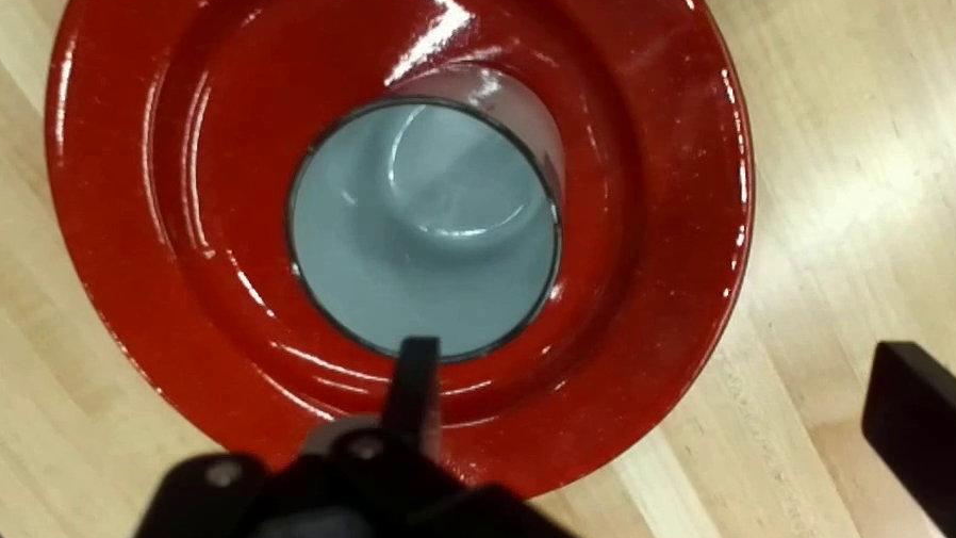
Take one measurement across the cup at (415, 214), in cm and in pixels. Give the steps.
Real size ≈ 7.3 cm
Opposite edges: (359, 109), (488, 351)
Size in pixels = √((488 - 359)² + (351 - 109)²) = 274 px
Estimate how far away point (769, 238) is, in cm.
29.3
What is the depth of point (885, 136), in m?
0.273
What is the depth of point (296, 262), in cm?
20.7
